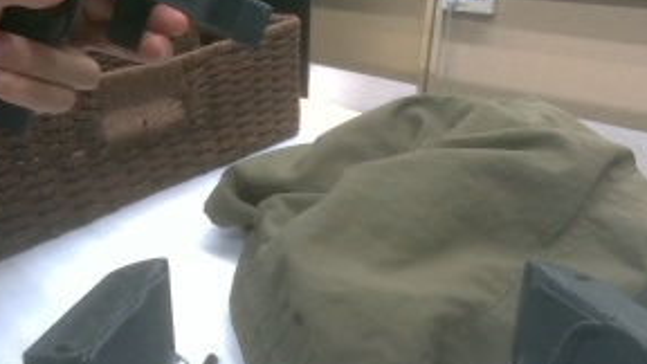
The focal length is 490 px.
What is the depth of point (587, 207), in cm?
20.9
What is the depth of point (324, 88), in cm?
176.2
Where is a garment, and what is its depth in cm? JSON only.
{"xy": [430, 230], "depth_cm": 20.0}
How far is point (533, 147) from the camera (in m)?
0.210
